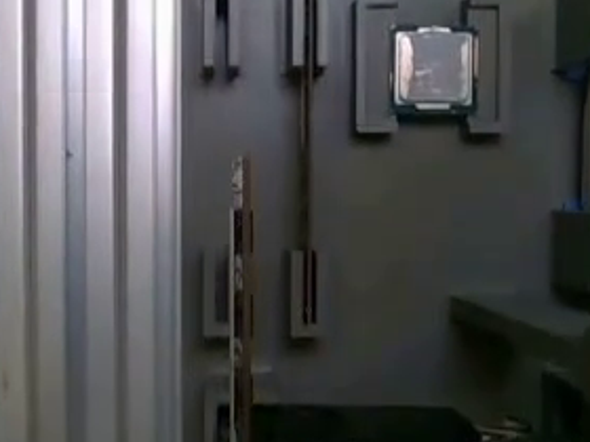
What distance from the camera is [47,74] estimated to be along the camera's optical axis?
0.35m

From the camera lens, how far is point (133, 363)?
0.36m

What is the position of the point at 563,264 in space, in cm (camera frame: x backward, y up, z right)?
(-36.6, -1.8, 11.1)

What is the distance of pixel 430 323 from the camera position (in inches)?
14.48

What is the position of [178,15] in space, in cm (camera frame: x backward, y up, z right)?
(-35.9, 8.9, -5.1)

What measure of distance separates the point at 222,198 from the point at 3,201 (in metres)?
0.10

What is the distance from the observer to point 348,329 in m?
0.36

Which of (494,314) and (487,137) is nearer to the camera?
(494,314)

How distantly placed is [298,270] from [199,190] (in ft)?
0.18

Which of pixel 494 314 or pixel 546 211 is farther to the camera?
pixel 546 211

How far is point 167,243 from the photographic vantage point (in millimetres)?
360

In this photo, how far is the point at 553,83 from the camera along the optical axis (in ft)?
1.22

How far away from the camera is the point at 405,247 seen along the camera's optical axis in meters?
0.36

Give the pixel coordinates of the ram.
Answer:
(241, 314)

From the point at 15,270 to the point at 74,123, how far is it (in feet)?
0.23

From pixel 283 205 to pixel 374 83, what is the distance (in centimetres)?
6.3

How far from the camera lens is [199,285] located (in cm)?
35.6
